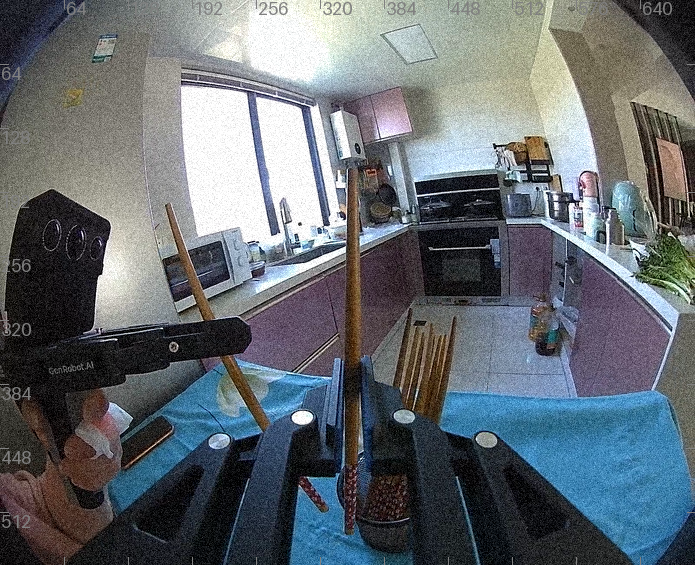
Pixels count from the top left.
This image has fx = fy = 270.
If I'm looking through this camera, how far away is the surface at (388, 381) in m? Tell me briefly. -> It's about 1.58 m away.
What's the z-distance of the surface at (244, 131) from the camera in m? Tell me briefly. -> 1.55 m from the camera.
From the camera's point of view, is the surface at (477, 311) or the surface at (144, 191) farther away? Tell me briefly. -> The surface at (477, 311) is the more distant one.
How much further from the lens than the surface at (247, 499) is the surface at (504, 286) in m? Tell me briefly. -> It's 2.05 m farther away.
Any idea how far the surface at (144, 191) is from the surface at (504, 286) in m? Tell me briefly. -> I get 2.49 m.
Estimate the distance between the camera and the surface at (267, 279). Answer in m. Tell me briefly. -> It's 1.11 m away.
